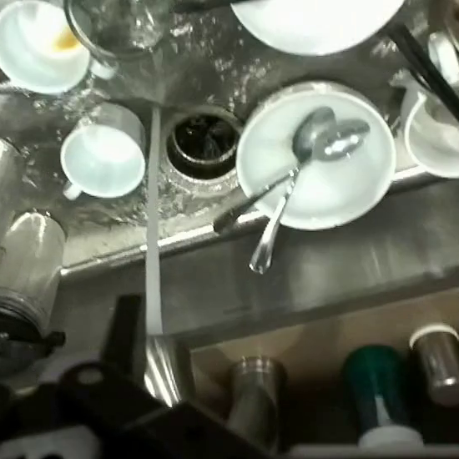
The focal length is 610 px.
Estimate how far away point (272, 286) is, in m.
0.673
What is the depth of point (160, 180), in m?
0.727
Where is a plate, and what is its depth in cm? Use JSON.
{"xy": [342, 186], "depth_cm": 67.1}
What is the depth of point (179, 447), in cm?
8.9
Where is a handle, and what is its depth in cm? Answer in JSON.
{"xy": [264, 249], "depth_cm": 68.6}
